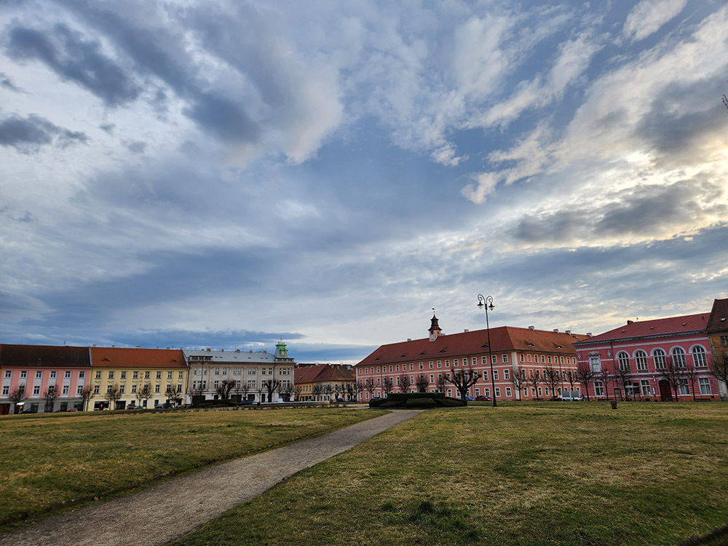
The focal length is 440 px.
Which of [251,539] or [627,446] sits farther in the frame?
[627,446]

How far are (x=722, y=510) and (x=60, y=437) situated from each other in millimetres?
26029

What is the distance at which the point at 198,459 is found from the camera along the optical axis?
52.0 feet

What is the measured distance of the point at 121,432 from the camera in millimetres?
24484

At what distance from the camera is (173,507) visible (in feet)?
33.6

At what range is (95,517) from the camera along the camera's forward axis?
9.84 m

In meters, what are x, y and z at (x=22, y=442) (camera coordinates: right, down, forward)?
(-15.78, 7.83, 20.44)

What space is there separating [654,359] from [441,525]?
7208cm

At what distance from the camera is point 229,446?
1858 centimetres

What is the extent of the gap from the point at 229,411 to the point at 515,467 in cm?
4035

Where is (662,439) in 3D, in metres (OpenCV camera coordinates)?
(11.10, 6.18, 16.41)

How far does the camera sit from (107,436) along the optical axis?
22.2 meters

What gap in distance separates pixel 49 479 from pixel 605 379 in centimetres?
7541

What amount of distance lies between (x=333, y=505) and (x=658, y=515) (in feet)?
20.8

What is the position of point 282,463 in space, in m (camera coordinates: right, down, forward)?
(-2.76, 6.48, 15.02)

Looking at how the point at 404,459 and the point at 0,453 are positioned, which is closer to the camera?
the point at 404,459

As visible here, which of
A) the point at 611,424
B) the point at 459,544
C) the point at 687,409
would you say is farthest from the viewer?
the point at 687,409

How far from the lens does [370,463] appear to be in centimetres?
1380

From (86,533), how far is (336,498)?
5.05 m

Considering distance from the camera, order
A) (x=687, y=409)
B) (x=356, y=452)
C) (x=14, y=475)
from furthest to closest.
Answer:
(x=687, y=409), (x=356, y=452), (x=14, y=475)

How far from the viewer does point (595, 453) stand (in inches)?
549

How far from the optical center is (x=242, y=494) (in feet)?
36.1
